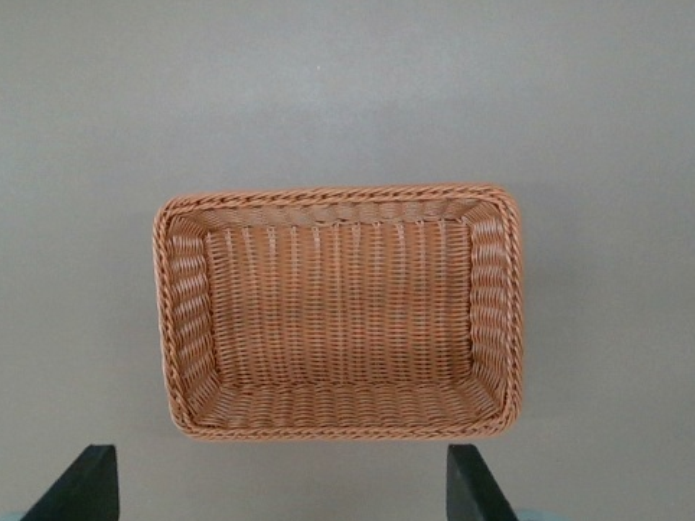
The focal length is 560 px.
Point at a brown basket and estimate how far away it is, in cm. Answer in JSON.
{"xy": [329, 312], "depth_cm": 58.6}
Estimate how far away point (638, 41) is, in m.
0.538
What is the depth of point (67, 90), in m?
0.578
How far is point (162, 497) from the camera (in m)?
0.625
